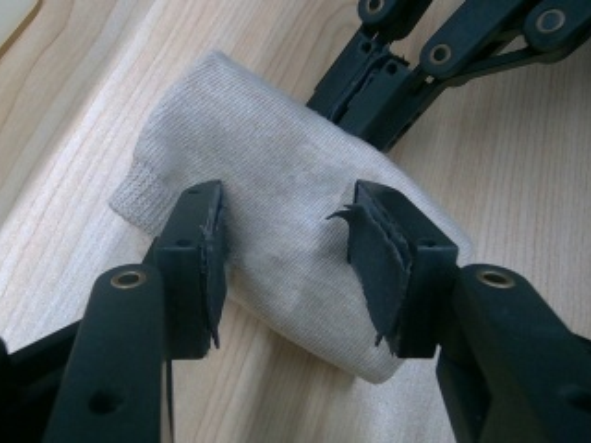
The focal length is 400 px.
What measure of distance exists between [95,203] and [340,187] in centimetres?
8.4

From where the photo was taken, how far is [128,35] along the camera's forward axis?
0.516 ft

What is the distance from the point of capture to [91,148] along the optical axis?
0.136 metres

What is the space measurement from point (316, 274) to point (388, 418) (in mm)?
50

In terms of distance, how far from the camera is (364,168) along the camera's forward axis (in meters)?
0.098

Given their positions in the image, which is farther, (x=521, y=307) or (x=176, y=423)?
(x=176, y=423)

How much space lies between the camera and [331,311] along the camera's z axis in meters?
0.102

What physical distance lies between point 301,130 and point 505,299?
56 mm

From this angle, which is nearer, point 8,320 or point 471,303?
point 471,303

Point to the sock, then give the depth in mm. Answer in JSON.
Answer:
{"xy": [285, 174], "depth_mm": 102}

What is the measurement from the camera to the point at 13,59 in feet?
0.482

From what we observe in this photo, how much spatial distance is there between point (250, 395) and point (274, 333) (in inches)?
0.74

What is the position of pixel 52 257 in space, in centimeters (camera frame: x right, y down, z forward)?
(-7.7, 1.1, 12.0)

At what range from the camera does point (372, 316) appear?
88 millimetres

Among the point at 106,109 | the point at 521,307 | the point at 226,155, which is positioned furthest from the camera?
the point at 106,109

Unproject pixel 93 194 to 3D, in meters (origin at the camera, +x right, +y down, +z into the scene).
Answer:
(-0.069, -0.009, 0.130)

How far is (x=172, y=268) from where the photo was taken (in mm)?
73

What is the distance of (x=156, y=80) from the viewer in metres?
0.150
